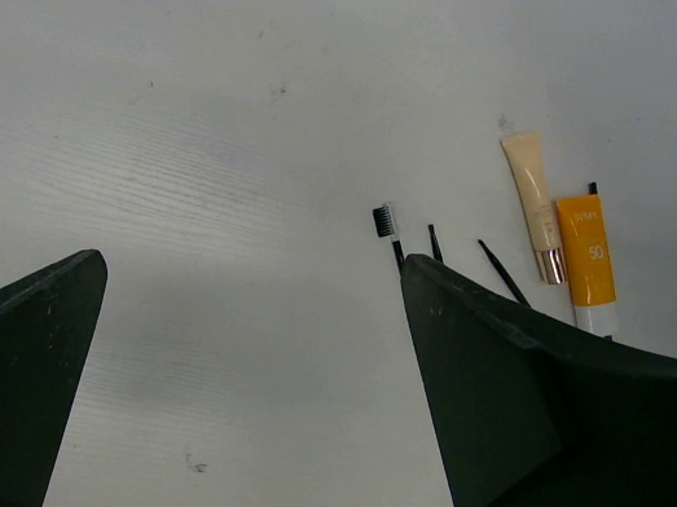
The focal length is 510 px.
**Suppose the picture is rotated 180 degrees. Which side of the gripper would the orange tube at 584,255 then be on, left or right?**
left

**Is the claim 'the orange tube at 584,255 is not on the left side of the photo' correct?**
yes

